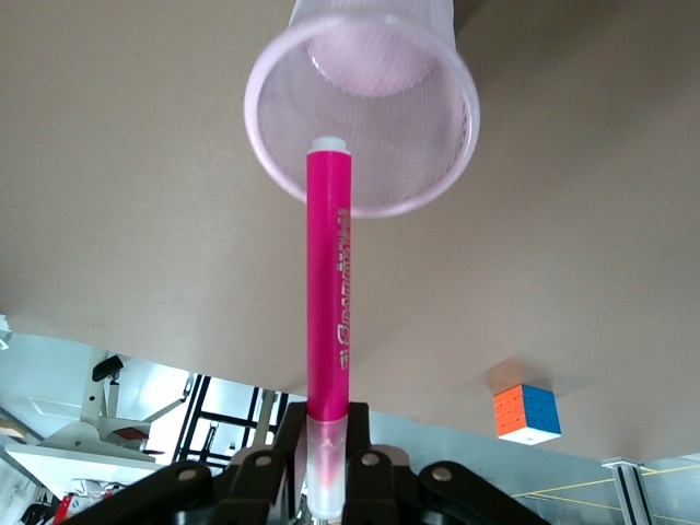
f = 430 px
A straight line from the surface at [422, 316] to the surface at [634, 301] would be twenty centimetres long.
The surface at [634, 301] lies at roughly forty centimetres from the camera.
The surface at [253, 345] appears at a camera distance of fifty-three centimetres.
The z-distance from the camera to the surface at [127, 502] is ten centimetres.
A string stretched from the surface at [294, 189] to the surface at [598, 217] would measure twenty-four centimetres.
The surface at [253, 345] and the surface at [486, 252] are thirty-one centimetres apart.
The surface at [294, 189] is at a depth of eighteen centimetres.
